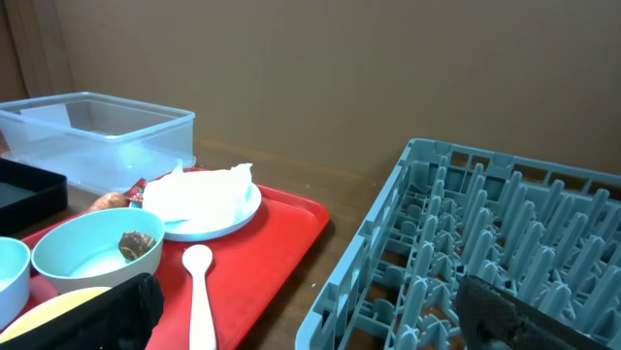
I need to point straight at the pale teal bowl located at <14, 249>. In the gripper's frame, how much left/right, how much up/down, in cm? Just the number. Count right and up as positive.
[-29.4, -12.6]

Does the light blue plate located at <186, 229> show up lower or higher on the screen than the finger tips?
higher

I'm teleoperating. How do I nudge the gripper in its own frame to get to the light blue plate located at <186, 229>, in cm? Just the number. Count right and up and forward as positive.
[-15.4, -15.7, 25.8]

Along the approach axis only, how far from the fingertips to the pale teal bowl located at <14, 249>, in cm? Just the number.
17.8

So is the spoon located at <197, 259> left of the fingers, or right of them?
left

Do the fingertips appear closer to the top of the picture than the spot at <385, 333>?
yes

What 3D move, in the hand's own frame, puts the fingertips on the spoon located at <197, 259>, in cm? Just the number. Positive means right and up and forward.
[-13.2, -17.4, 22.4]

